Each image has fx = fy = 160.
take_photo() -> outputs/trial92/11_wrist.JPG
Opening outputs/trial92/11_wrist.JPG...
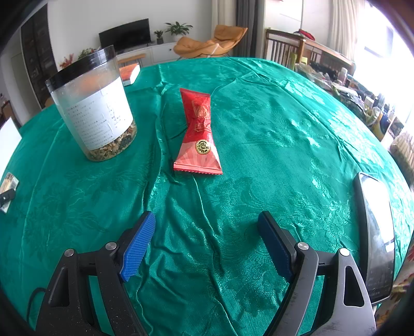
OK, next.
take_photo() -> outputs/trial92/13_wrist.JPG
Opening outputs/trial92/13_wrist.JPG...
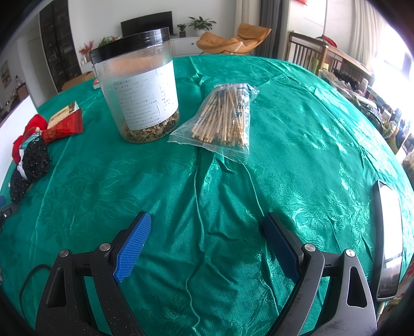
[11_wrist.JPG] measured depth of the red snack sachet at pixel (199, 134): 15 cm
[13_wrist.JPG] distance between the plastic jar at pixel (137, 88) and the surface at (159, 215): 11 cm
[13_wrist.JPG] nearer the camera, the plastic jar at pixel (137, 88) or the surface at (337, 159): the plastic jar at pixel (137, 88)
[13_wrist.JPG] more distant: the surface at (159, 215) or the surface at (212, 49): the surface at (212, 49)
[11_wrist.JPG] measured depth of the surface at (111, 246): 7 cm
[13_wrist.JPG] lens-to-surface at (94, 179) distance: 14 cm
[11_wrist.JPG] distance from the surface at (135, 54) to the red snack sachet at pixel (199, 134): 273 cm
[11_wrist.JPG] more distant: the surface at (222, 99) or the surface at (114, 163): the surface at (222, 99)
